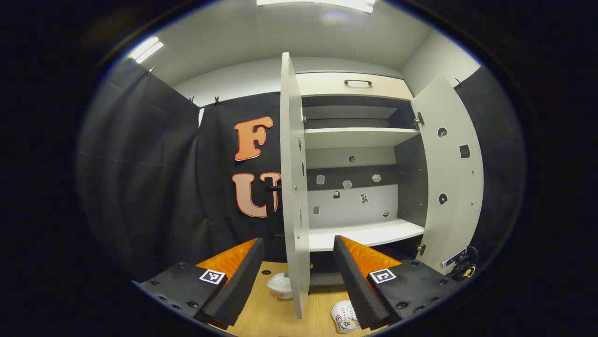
Quick one: depth of the point at (247, 232)? -> About 88.6 cm.
Depth of the point at (314, 127) from the viewer? -> About 76.9 cm.
What's the z-distance of the point at (230, 125) from the camera? -> About 99.7 cm.
